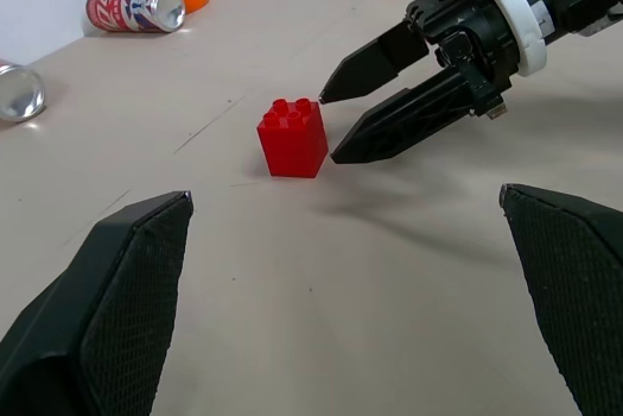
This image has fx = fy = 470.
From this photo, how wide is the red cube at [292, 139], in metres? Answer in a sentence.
Measured across, the red cube at [292, 139] comes to 0.042 metres.

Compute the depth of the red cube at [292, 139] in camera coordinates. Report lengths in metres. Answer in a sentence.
In camera coordinates, the red cube at [292, 139] has a depth of 0.273 metres.

